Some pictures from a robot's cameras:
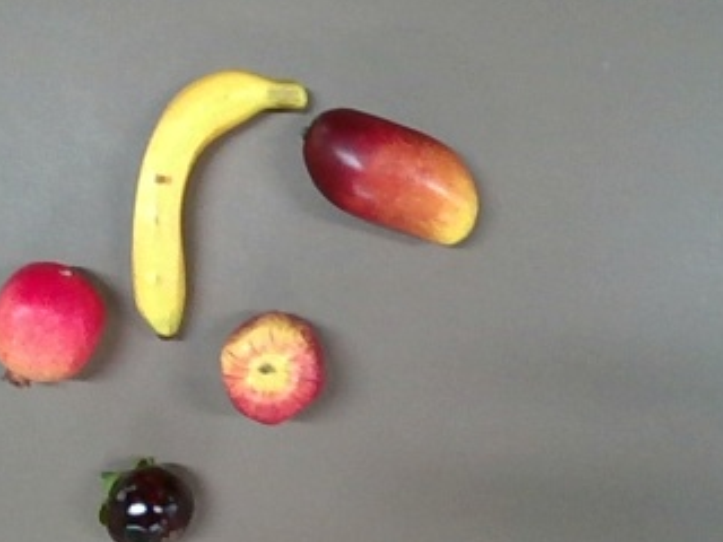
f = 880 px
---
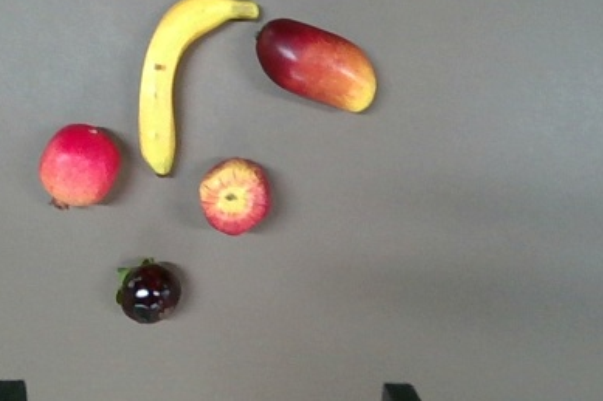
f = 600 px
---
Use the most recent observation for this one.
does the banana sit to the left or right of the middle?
left

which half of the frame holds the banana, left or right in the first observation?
left

